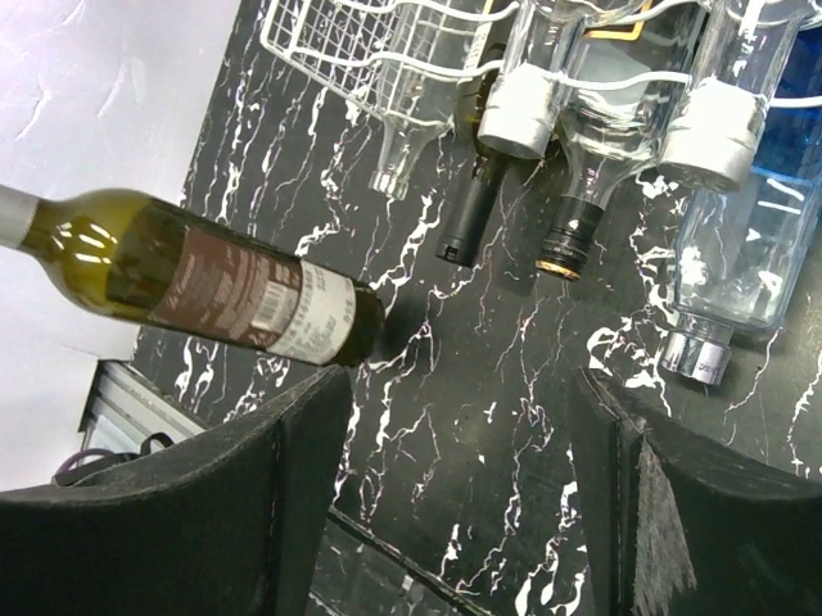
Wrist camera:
The scene depth at the brown label at x=229, y=300 is 327 millimeters.
The white label at x=316, y=334 appears at a camera distance of 379 millimeters.
To grasp the brown label at x=229, y=300, the jaws have to slide left.
The forward offset of the wine bottle at x=145, y=263 from the gripper's fingertips along the gripper's pointing direction is 126 millimeters.
